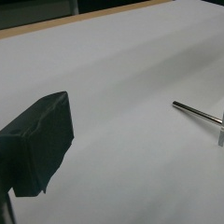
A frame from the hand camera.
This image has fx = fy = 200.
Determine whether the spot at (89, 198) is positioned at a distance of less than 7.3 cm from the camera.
No

